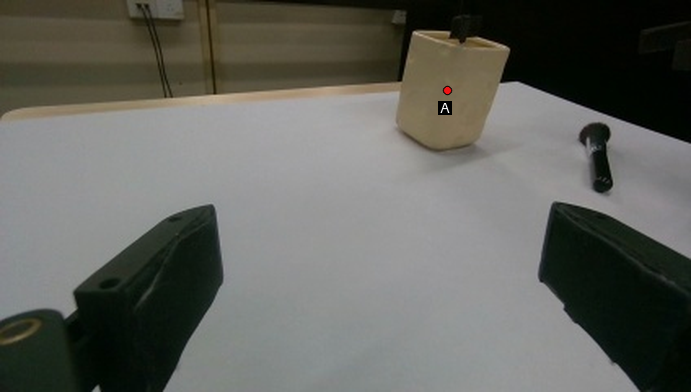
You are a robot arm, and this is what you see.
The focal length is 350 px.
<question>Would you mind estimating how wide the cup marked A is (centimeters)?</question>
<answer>9.6 centimeters.</answer>
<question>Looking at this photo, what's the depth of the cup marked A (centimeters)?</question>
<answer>34.3 centimeters.</answer>
